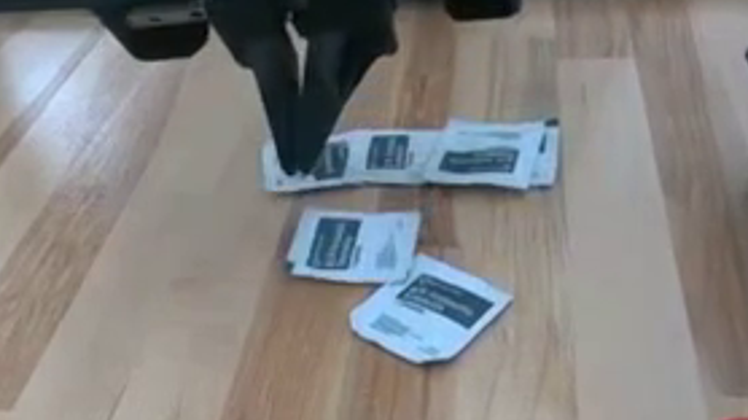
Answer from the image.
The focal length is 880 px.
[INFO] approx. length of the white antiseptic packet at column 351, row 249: 0.058 m.
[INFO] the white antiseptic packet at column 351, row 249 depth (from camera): 0.400 m.
